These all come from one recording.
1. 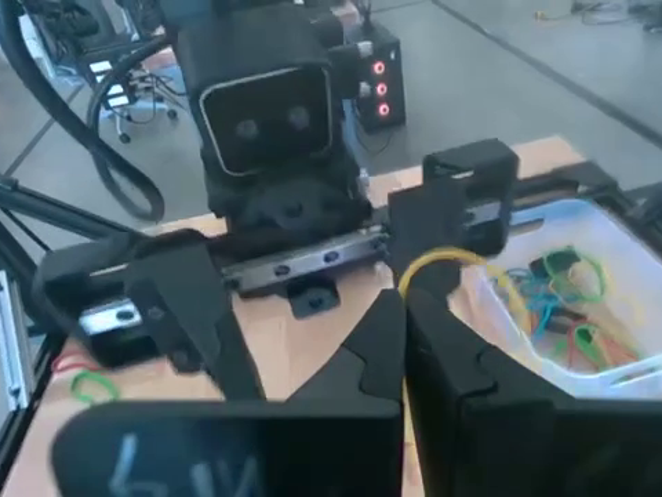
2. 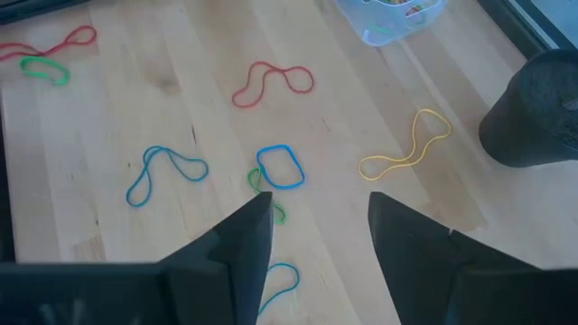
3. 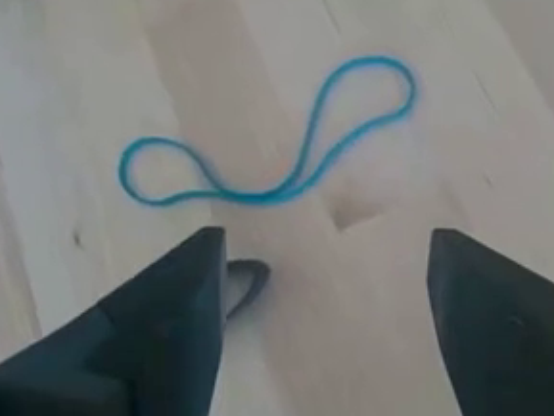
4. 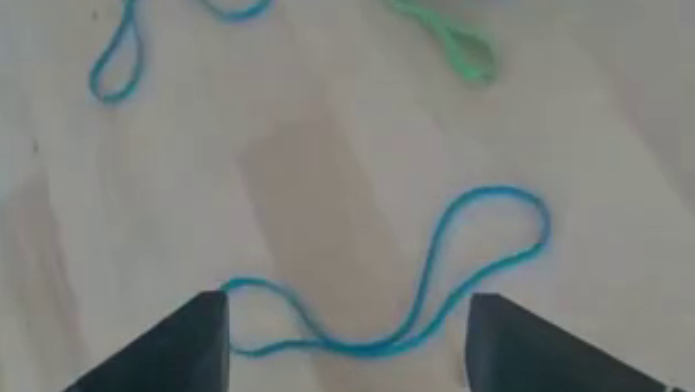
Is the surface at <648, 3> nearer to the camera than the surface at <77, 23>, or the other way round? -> The surface at <648, 3>.
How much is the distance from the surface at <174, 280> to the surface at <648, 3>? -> 21.4 cm.
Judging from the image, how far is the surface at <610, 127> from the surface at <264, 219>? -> 13.6 cm.
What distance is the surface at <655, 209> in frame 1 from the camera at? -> 50.4 cm.
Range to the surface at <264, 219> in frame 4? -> 30.1 cm.
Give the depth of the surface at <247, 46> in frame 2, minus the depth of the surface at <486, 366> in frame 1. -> 36.1 cm.
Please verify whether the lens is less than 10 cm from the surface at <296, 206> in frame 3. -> No.
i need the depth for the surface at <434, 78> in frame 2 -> 41.3 cm.
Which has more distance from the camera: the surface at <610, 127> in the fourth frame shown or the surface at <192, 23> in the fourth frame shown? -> The surface at <192, 23> in the fourth frame shown.
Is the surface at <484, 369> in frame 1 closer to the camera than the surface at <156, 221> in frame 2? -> Yes.
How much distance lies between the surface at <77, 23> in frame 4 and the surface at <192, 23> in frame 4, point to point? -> 7.1 cm.
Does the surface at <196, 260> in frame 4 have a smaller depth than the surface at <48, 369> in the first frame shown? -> Yes.
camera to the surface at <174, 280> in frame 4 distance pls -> 30.4 cm.
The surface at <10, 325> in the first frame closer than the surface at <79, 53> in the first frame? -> Yes.
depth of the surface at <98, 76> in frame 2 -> 41.1 cm.
